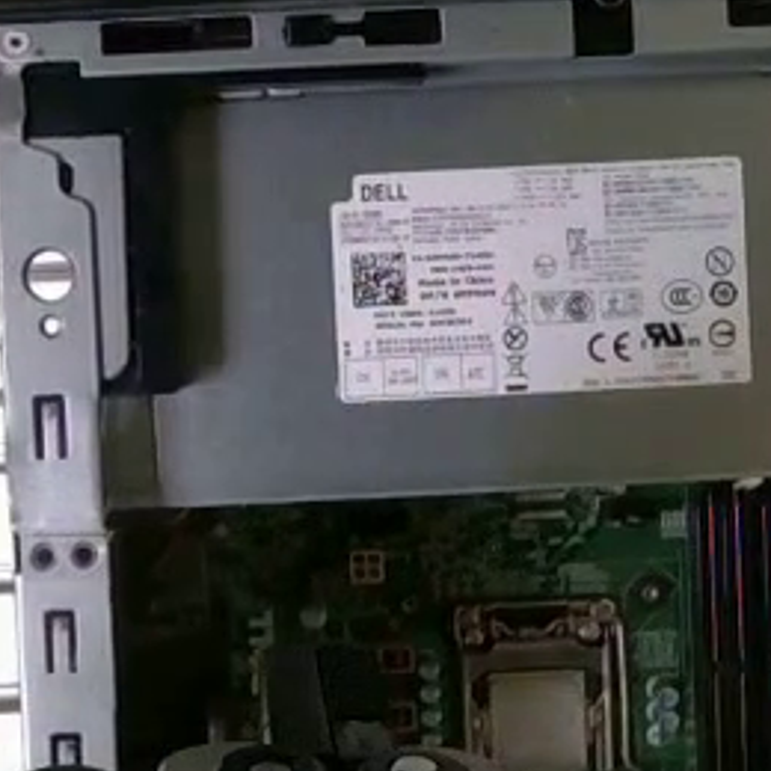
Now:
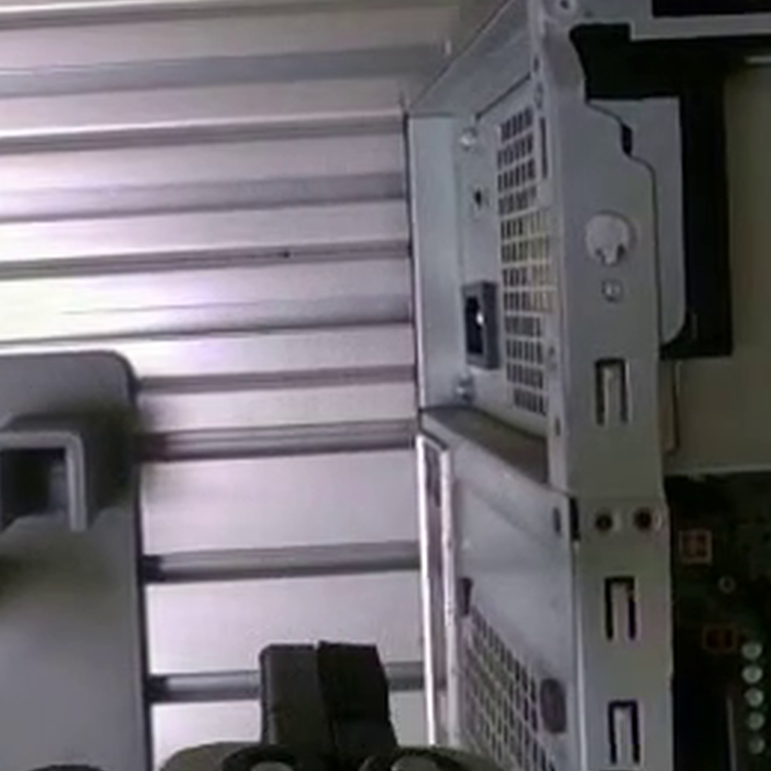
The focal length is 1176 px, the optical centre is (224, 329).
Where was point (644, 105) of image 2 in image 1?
[85, 142]
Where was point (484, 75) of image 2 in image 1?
hidden
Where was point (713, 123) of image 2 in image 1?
[162, 160]
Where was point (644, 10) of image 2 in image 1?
[94, 47]
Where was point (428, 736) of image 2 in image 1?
hidden
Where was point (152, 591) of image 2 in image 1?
out of view
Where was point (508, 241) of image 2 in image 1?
hidden
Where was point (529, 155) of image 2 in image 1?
hidden
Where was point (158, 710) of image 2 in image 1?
out of view
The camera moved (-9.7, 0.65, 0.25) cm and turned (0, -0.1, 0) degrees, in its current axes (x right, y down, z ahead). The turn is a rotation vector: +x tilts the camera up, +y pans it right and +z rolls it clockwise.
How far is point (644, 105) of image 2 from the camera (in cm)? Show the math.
Same point in image 1: (85, 142)
Lens distortion: small
Corrected for the turn = (85, 142) rotated by (0, 0.1, 0) degrees = (87, 142)
Shift in x = 87 - 644 = -557 px
Pixels from centre = 87 - 224 = -137 px
Depth = (focal length × move right - pixels from centre × move ahead) / shift = (1176 × (-9.7) - (-137) × 0.25) / (-557) = (-11407.2 - (-34.25)) / (-557) = -11372.95 / (-557) = 20.4 cm
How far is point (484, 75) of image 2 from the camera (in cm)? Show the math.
Same point in image 1: hidden, so can't triangulate
Depth ≈ 28.5 cm
